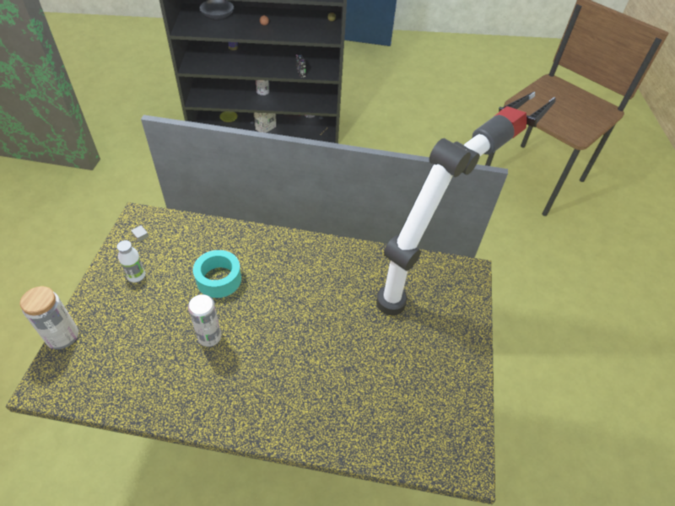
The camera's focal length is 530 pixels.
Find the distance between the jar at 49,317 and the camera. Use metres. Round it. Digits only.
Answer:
1.1
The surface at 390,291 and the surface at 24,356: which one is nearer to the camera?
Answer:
surface at 390,291
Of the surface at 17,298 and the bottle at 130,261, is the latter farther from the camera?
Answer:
no
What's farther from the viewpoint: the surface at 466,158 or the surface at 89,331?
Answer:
surface at 89,331
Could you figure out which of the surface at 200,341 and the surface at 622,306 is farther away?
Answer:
surface at 622,306
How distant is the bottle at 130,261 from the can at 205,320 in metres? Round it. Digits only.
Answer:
0.3
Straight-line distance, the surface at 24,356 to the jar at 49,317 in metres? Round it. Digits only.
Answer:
1.2
